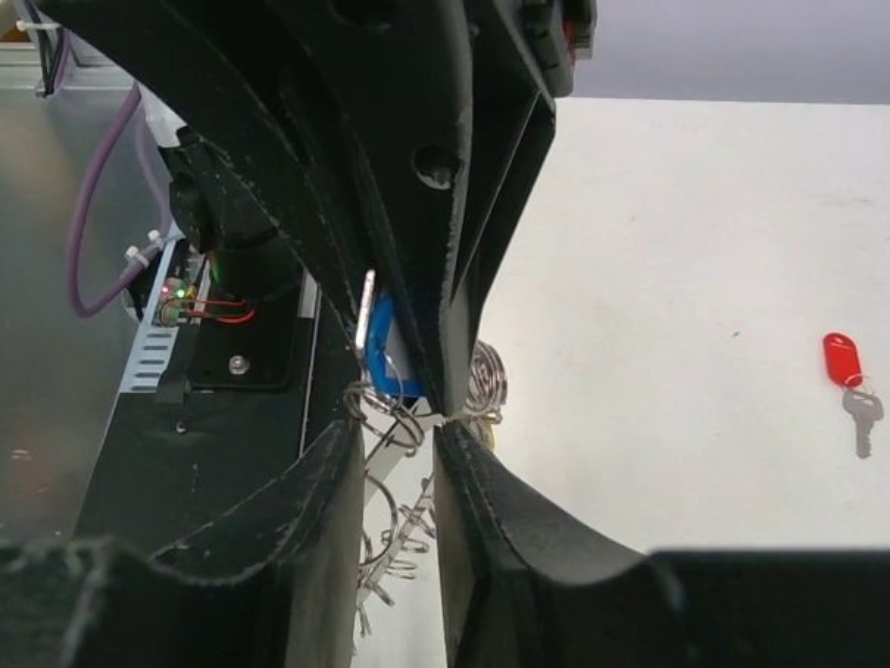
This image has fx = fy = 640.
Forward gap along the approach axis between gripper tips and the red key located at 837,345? 8 inches
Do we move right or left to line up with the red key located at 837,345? right
